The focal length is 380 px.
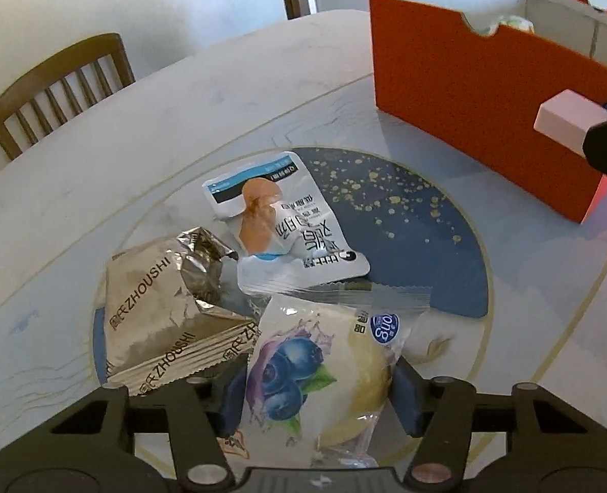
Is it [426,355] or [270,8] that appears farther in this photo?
[270,8]

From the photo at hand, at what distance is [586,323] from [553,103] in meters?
0.120

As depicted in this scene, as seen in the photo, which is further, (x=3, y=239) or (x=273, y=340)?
(x=3, y=239)

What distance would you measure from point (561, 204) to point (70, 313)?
1.116 ft

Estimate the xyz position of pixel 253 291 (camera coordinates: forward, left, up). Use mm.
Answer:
(193, 25, -23)

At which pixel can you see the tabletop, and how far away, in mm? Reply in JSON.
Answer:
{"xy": [68, 185], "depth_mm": 337}

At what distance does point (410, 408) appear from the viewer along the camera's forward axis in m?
0.099

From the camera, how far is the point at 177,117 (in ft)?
1.244

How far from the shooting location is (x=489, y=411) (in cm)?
8.3

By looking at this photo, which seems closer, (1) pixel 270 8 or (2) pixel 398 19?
(2) pixel 398 19

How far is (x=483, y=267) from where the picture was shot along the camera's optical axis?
199mm

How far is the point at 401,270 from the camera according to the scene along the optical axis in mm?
207

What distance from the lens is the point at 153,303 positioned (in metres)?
0.168

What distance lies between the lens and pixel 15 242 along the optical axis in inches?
11.64

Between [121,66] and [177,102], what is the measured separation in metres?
0.733

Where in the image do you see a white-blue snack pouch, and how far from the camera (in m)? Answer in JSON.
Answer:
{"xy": [278, 215], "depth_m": 0.227}

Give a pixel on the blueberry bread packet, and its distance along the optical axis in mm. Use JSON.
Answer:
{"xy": [318, 374], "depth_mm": 123}

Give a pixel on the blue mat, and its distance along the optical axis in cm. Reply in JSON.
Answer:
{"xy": [405, 215], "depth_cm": 23.4}

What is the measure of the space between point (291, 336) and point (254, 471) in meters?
0.075

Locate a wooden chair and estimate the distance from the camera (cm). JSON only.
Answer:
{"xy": [54, 69], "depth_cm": 81.5}

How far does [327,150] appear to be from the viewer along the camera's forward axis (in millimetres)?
292

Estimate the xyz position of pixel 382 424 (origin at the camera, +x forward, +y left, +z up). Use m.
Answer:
(0.153, -0.035, -0.078)
